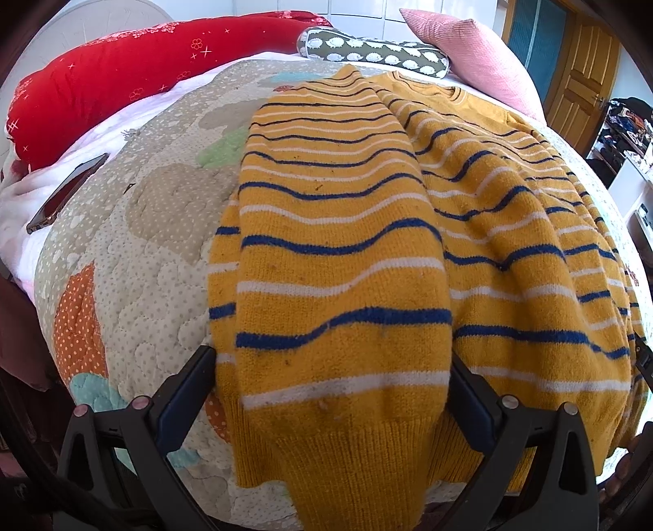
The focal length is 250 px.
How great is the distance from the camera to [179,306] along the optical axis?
0.364ft

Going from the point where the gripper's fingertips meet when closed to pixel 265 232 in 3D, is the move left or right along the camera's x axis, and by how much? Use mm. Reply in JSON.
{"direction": "left", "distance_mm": 25}

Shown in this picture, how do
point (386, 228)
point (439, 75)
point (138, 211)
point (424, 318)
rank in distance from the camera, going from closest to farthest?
point (424, 318), point (386, 228), point (138, 211), point (439, 75)

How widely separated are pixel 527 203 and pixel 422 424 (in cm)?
11.9

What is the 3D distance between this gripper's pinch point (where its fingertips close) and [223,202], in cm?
10.4

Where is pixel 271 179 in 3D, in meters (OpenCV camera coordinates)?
(-0.029, -0.053, 0.130)

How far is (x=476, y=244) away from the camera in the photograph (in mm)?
126

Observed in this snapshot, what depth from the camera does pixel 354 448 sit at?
60 mm

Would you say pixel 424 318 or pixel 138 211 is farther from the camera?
pixel 138 211

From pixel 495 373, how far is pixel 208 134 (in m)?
0.310

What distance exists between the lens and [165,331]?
0.344ft

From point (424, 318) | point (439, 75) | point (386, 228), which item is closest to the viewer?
point (424, 318)

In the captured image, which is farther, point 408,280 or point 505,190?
point 505,190

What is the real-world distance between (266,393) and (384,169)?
0.421 feet

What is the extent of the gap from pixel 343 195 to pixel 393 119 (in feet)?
0.414

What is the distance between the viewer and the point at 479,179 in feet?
0.430

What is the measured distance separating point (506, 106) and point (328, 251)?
746mm

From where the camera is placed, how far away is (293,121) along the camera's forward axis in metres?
0.198

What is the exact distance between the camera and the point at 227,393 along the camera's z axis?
8.7cm

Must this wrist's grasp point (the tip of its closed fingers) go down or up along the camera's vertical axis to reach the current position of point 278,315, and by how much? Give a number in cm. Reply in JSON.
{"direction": "up", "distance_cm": 2.1}

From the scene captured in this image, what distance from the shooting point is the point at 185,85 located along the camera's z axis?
399 millimetres

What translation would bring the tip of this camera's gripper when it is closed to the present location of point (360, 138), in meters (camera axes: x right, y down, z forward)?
(0.028, -0.142, 0.045)

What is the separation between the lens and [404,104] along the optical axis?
7.65 inches

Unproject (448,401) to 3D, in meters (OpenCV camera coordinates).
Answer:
(0.048, 0.049, 0.080)

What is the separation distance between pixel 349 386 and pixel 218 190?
14.8cm

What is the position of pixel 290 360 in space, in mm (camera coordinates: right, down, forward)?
(-11, 27, 75)

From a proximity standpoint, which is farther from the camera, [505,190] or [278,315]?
[505,190]
